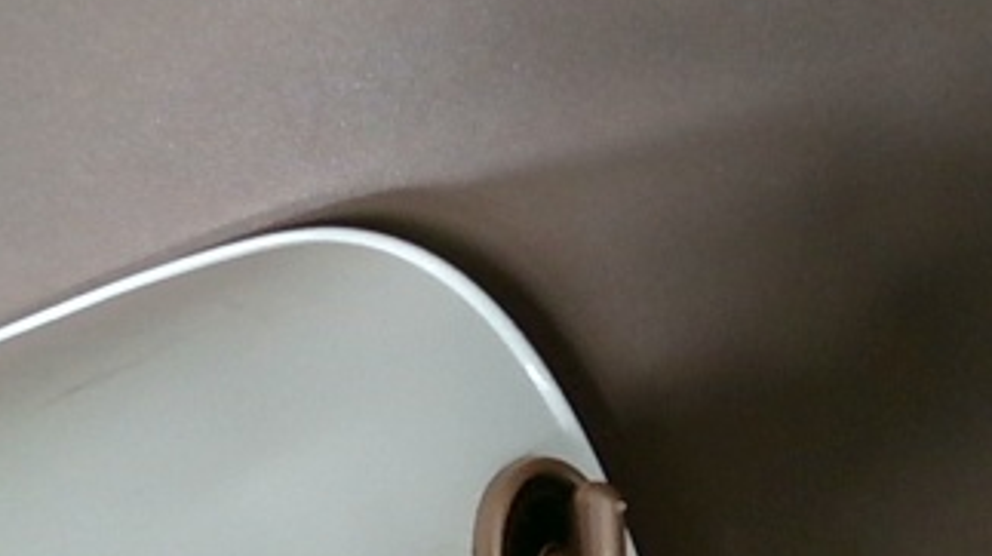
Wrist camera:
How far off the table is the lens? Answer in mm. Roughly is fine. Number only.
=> 194
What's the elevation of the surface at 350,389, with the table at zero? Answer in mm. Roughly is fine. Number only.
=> 55
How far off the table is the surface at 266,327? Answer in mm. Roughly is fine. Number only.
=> 53
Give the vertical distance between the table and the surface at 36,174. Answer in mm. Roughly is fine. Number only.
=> 0
